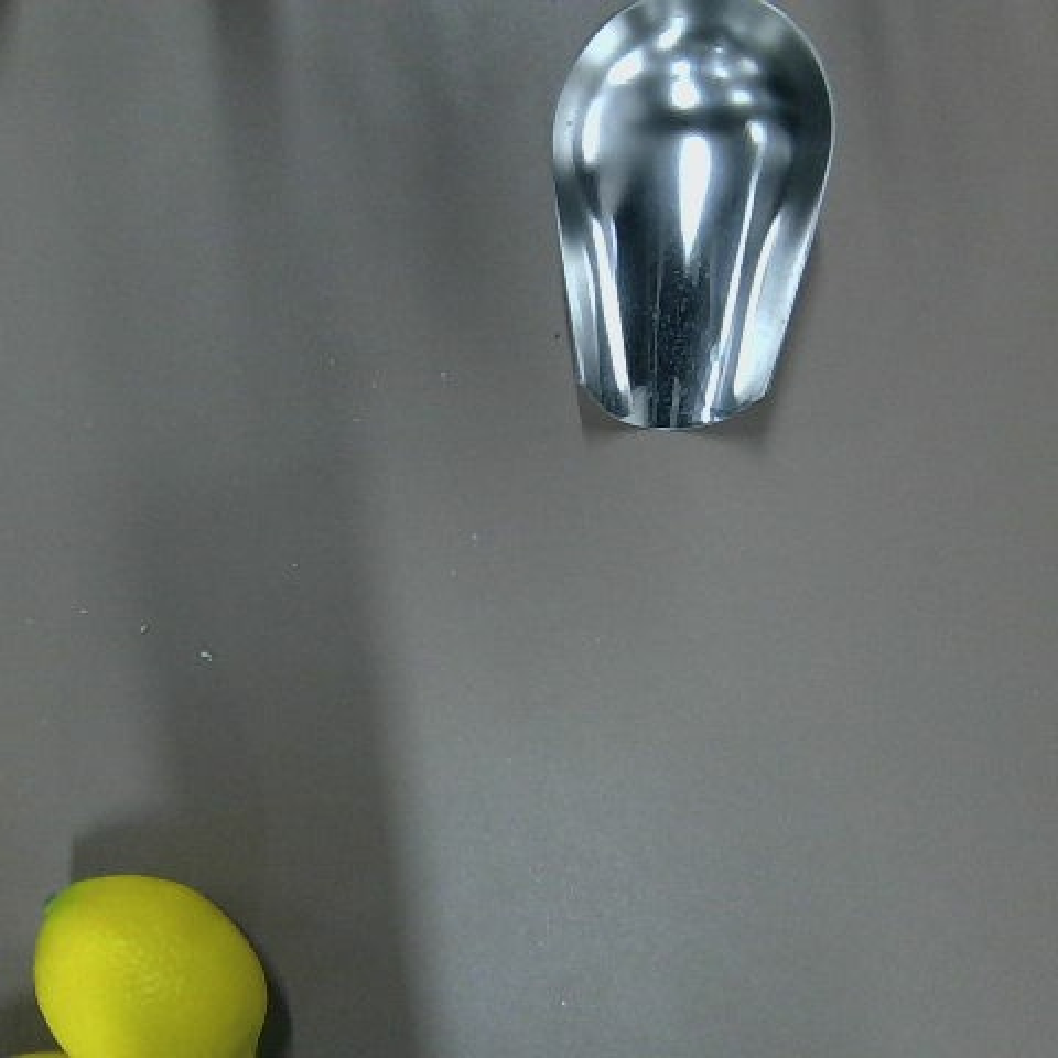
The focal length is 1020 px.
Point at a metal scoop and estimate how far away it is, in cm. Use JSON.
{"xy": [693, 137], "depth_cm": 36.2}
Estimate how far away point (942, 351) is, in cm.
38.2
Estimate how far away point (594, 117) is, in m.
0.364
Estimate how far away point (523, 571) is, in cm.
39.1
